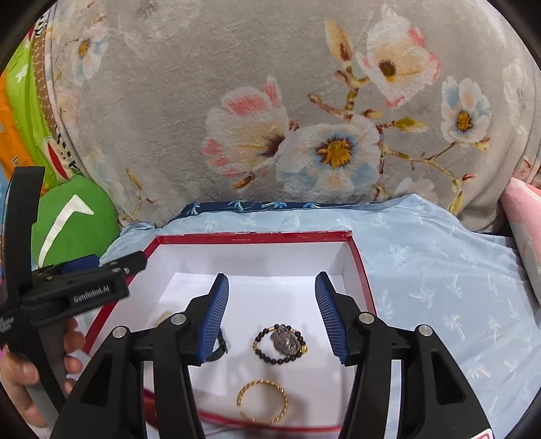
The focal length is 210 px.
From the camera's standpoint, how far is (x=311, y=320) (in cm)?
27.0

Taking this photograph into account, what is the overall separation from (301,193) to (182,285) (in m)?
0.307

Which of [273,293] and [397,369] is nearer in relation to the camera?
[397,369]

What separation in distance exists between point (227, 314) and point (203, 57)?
0.422 meters

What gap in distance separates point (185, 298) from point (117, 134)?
401 mm

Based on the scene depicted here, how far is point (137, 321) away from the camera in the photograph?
0.257 metres

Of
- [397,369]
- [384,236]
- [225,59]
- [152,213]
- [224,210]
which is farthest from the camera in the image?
[152,213]

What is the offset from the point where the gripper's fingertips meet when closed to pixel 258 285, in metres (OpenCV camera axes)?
(-0.024, 0.060, 0.207)

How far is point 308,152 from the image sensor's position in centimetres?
37.7

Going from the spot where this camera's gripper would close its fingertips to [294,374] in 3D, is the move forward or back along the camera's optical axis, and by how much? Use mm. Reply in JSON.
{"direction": "forward", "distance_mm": 77}

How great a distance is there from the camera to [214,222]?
42.2cm

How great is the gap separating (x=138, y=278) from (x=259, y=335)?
0.207 metres

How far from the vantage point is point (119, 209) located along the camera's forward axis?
0.526 meters

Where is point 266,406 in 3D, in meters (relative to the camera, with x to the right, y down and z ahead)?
(-0.006, 0.204, 0.173)

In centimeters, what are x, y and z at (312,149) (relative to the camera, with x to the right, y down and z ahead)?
(7.7, -14.7, 37.1)

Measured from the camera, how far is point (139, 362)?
0.057 metres

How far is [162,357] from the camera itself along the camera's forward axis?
53 millimetres

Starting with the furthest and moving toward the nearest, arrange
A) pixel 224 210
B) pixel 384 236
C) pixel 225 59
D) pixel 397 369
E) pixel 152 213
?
pixel 152 213 > pixel 224 210 > pixel 384 236 > pixel 225 59 > pixel 397 369

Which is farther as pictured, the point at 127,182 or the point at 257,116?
the point at 127,182

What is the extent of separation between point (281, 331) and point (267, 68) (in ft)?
1.295

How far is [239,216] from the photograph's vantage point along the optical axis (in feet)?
1.394

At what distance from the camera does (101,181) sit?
464 mm

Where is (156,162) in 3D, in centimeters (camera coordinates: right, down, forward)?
(-26.3, -14.8, 40.9)

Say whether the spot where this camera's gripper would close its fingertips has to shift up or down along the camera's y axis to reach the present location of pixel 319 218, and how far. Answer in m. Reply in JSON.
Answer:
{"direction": "up", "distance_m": 0.052}

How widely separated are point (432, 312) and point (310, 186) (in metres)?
0.339

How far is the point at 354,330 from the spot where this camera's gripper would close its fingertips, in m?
0.066

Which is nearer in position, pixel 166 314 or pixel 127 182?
pixel 166 314
